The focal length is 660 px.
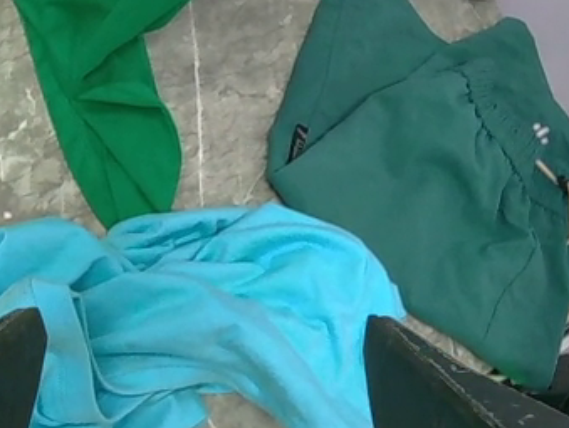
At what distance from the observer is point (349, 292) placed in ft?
1.453

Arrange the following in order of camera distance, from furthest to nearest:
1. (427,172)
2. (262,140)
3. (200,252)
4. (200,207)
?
(427,172) → (262,140) → (200,207) → (200,252)

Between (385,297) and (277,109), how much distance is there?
0.190m

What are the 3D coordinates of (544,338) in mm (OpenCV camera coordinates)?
(227, 109, 589)

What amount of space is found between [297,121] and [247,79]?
54 mm

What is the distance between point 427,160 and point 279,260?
0.196m

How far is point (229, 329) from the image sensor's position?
37.1 centimetres

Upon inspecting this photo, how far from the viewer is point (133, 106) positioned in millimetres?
451

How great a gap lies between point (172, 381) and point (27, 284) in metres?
0.114

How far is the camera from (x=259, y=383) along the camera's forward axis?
40.3cm

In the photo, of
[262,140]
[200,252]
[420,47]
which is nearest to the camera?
[200,252]

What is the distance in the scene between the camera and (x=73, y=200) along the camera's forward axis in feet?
1.434

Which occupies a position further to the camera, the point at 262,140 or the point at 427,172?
the point at 427,172

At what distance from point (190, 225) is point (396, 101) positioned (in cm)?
24.1

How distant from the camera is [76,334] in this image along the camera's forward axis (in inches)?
11.62

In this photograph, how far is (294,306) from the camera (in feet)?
1.424

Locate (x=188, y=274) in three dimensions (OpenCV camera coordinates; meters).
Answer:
(-0.059, 0.037, 0.400)

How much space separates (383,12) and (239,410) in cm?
38.7

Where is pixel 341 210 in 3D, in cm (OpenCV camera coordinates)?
(4.4, -0.2, 53.0)

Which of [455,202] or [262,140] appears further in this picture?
[455,202]

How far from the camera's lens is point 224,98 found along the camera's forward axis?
0.530m

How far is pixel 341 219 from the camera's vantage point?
52.9 cm

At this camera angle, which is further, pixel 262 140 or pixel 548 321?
pixel 548 321
